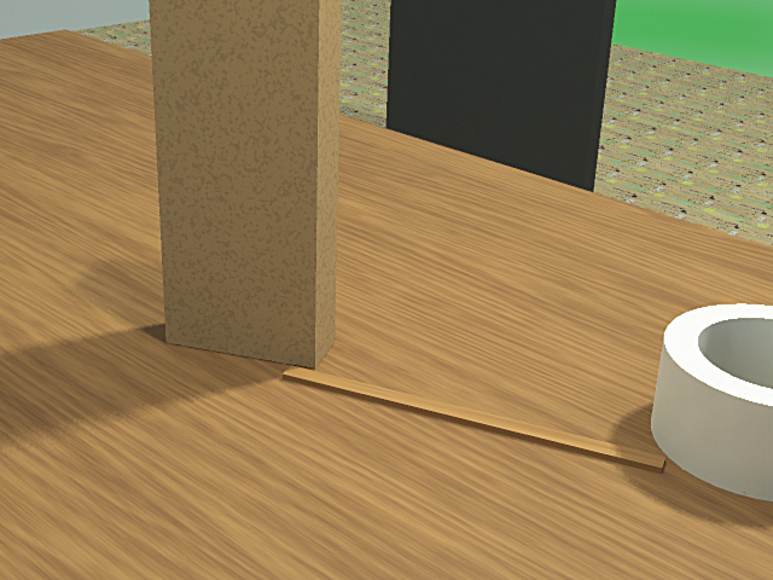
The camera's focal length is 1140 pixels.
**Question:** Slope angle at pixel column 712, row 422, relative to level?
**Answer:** 90 deg

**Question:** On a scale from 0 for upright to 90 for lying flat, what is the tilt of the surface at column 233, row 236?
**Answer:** 0 deg

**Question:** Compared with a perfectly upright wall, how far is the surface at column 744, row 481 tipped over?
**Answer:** 0 deg

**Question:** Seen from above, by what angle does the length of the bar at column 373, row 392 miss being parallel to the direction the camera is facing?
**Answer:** 68 deg

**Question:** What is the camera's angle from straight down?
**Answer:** 65 deg

